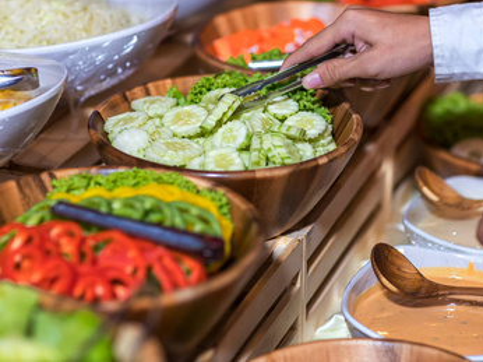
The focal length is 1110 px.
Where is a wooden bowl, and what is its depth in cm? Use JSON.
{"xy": [253, 185], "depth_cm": 109.2}
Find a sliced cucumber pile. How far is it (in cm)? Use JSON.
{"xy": [219, 133], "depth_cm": 119.9}
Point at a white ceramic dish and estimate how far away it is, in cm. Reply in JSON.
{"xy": [462, 228], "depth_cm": 140.2}
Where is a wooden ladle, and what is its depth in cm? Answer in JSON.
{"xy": [429, 288], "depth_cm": 117.6}
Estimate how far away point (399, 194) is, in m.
1.660
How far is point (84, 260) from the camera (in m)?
0.950
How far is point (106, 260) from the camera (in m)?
0.932
